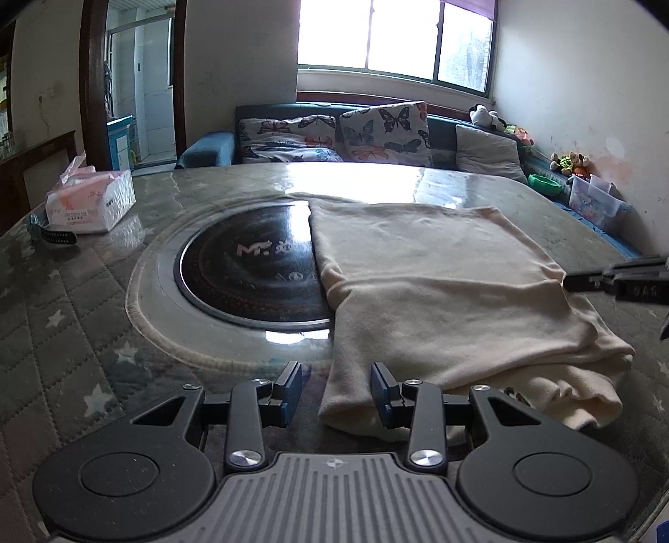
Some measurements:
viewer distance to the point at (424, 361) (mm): 173
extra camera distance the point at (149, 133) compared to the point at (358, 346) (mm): 2941
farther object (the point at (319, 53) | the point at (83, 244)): point at (319, 53)
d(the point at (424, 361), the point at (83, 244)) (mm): 396
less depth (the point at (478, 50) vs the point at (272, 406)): point at (272, 406)
